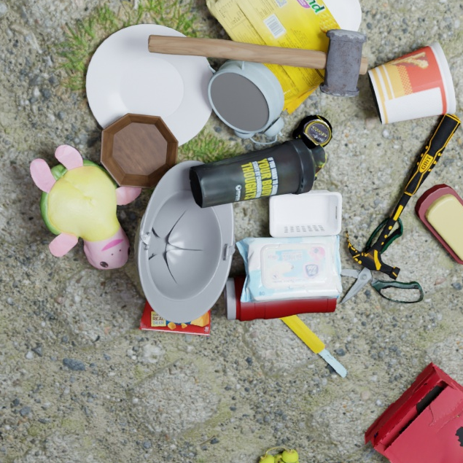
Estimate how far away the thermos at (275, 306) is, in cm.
122.5
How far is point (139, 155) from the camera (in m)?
1.105
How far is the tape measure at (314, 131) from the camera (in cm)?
116.7
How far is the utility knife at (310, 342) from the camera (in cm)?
130.4
